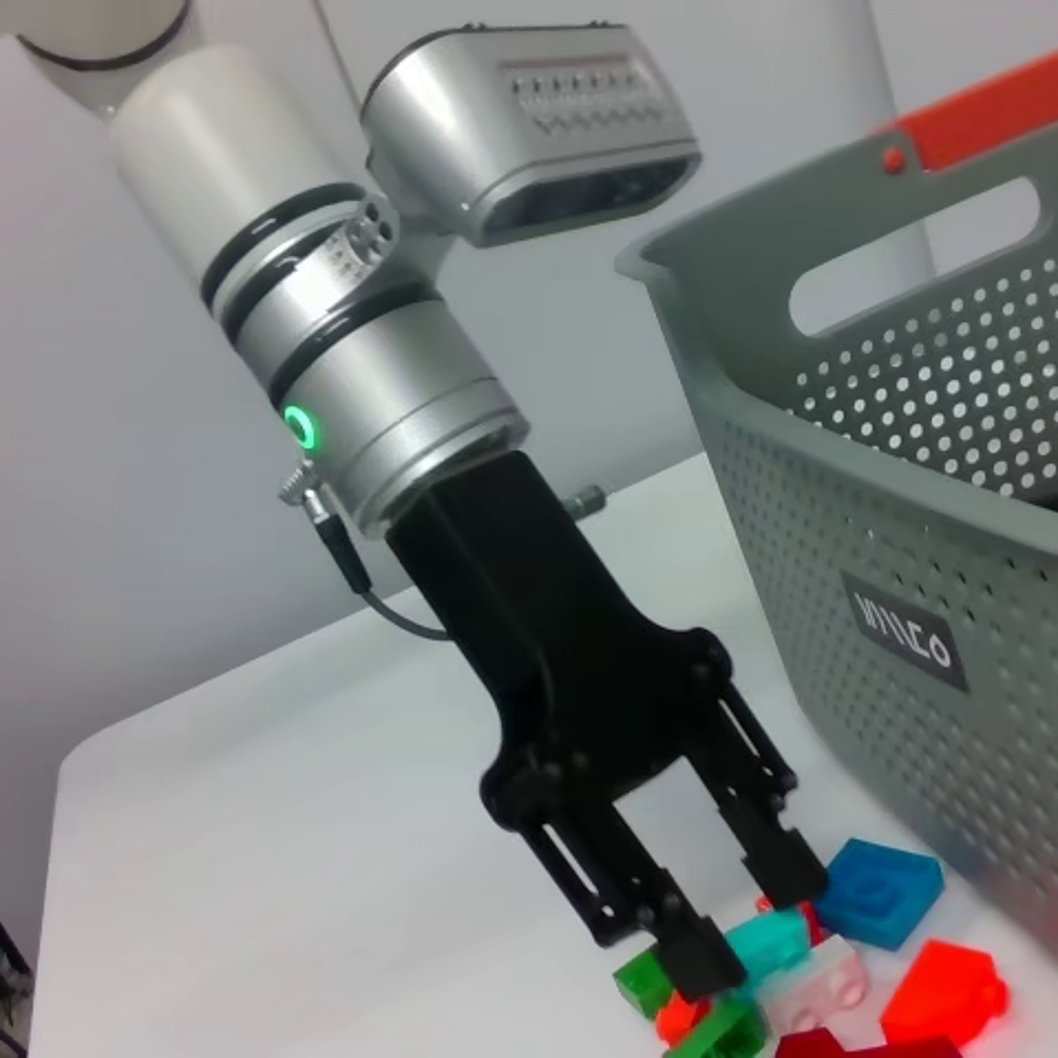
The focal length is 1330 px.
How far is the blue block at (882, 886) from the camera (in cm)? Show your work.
Actual span ≈ 3.1 cm
Edge pixels: (862, 941), (896, 850)
Span in pixels = √((896 - 862)² + (941 - 850)²) = 97 px
Depth = focal length · actual span / span in pixels = 1330 · 3.1 / 97 = 42.5 cm
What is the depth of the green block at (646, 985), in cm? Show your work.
Actual span ≈ 1.8 cm
Edge pixels: (630, 961), (661, 1007)
Span in pixels = √((661 - 630)² + (1007 - 961)²) = 55 px
Depth = focal length · actual span / span in pixels = 1330 · 1.8 / 55 = 43.5 cm
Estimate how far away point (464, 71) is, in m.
0.34
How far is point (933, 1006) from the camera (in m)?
0.37
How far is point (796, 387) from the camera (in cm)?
52.4
